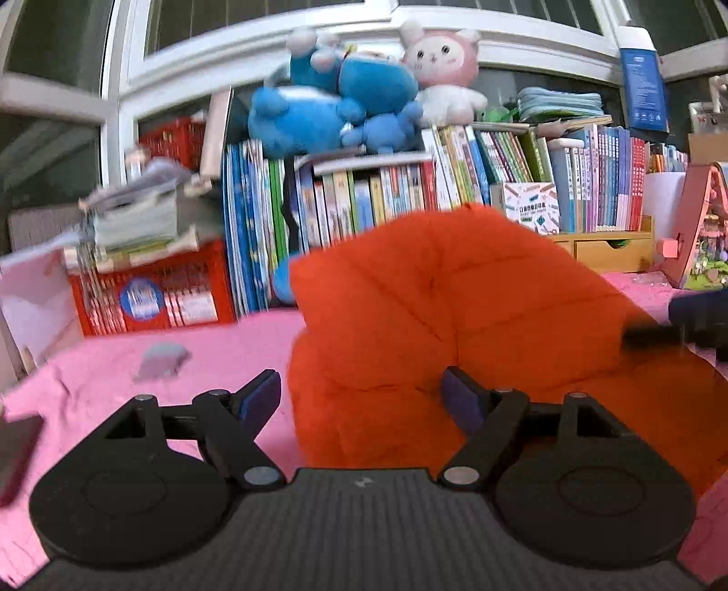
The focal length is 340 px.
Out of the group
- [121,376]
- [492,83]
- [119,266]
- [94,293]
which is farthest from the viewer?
[492,83]

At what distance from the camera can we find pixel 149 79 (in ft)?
1.92

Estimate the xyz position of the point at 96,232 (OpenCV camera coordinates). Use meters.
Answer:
(-0.466, -0.109, 0.453)

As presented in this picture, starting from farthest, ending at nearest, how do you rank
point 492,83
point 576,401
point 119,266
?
point 492,83, point 119,266, point 576,401

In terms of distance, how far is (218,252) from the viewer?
496 mm

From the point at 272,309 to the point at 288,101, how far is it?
342 millimetres

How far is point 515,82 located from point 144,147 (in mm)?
809

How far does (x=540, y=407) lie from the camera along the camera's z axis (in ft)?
0.28

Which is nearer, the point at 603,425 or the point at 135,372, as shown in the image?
the point at 603,425

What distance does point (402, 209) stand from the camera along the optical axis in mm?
555

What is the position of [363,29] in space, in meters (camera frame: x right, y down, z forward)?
(0.001, -0.573, 0.572)

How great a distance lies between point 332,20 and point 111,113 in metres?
0.59

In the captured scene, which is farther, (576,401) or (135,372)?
(135,372)

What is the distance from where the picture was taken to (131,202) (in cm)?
45.3

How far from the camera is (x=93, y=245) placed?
0.46 metres

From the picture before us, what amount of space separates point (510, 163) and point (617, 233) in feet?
0.85

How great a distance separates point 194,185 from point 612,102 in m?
1.03

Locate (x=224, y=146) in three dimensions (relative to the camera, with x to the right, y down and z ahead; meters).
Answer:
(-0.220, -0.236, 0.473)

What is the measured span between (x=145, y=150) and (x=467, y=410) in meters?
0.62

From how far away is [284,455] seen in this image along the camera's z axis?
0.704ft

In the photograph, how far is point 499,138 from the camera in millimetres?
556

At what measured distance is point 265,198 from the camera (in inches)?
20.19

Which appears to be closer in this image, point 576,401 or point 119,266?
point 576,401
